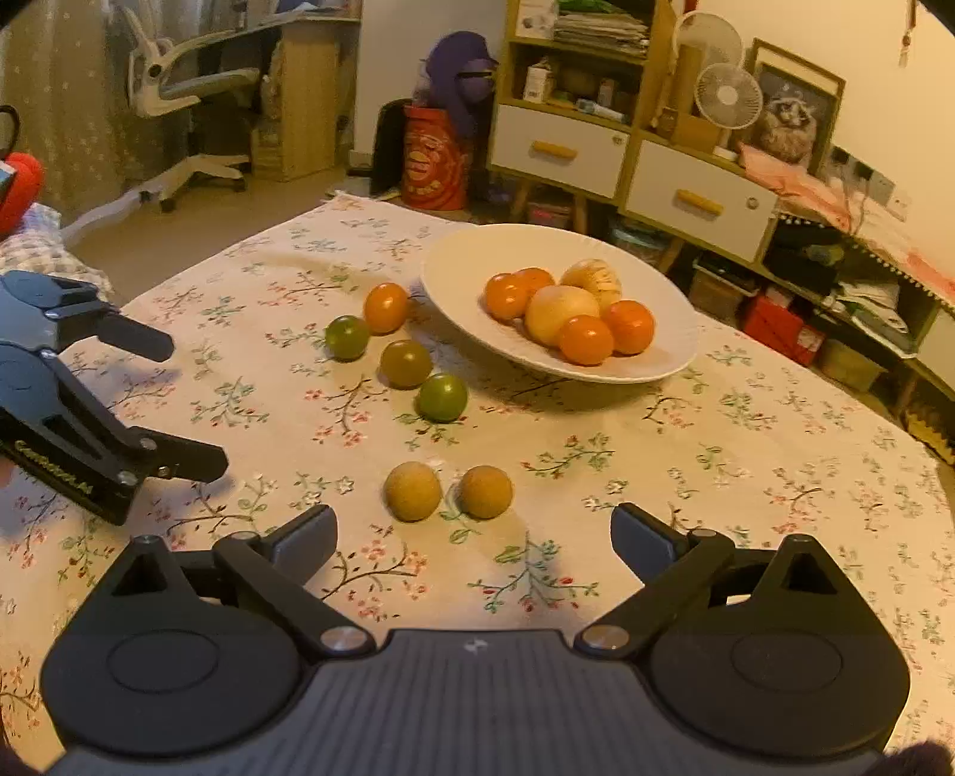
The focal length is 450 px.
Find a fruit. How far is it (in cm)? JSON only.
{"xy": [552, 305], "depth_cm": 28.0}
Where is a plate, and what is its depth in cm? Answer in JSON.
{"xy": [462, 259], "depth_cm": 33.6}
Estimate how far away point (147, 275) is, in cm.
96.9
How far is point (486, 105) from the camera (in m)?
1.07
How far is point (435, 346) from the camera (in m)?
0.30
